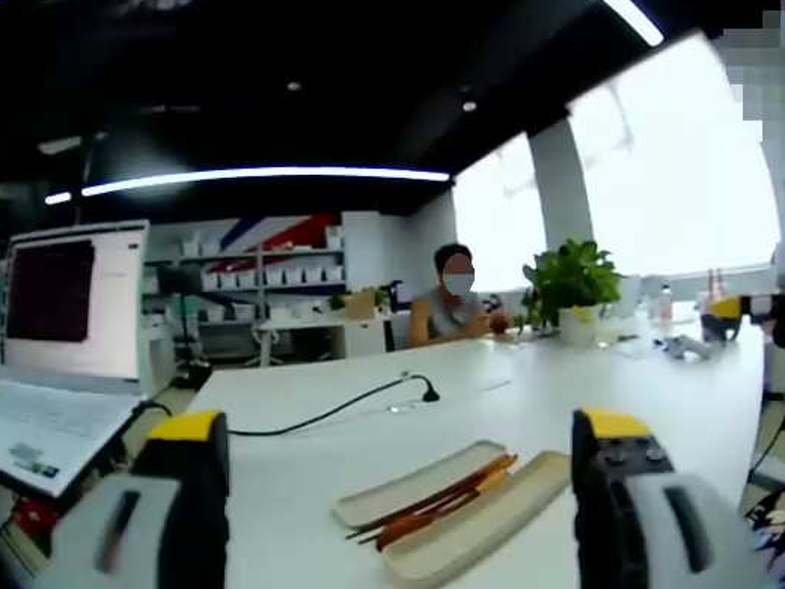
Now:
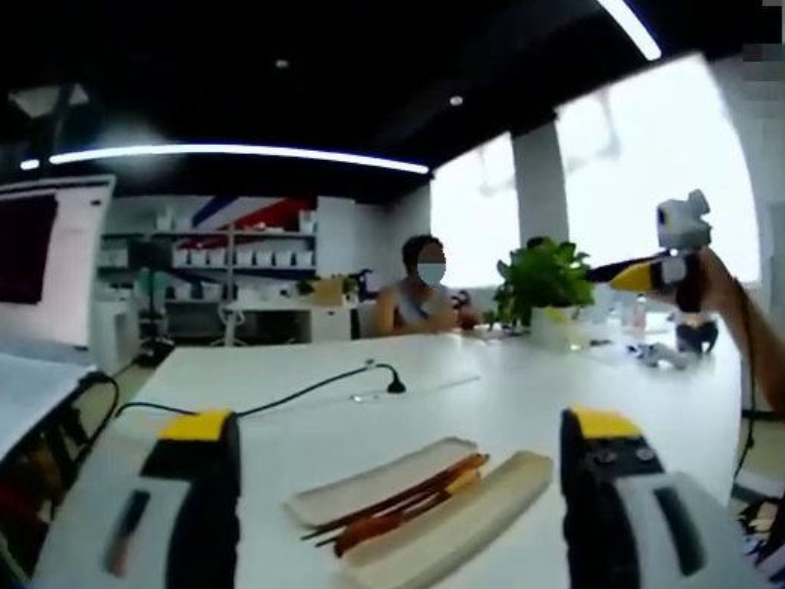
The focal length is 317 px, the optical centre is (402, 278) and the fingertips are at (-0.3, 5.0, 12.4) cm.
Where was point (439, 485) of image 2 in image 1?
[471, 485]
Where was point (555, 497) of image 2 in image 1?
[569, 495]
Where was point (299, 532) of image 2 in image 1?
[343, 532]
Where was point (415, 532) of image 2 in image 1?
[444, 528]
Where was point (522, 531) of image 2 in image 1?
[544, 523]
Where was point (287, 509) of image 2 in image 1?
[333, 513]
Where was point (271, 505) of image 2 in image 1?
[319, 510]
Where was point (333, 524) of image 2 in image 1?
[373, 525]
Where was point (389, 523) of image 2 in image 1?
[423, 521]
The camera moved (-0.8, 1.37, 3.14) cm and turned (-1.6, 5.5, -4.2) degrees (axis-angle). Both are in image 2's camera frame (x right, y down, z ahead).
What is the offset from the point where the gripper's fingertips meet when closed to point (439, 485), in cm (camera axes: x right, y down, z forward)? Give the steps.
In image 1: (471, 485)
Lens distortion: too large to triangulate
Depth by eye ≈ 28.3 cm
Right of the camera ≈ 4.0 cm
Down from the camera ≈ 22.1 cm
Offset = (right, down, depth) − fingertips = (4.0, 22.1, 28.3) − (-0.3, 5.0, 12.4) = (4.3, 17.1, 15.9) cm
Between the fingers? no
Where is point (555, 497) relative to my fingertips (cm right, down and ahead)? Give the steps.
In image 1: (569, 495)
Lens distortion: too large to triangulate
Depth by eye ≈ 23.1 cm
Right of the camera ≈ 15.3 cm
Down from the camera ≈ 21.8 cm
Offset = (right, down, depth) − fingertips = (15.3, 21.8, 23.1) − (-0.3, 5.0, 12.4) = (15.6, 16.8, 10.7) cm
Between the fingers? no
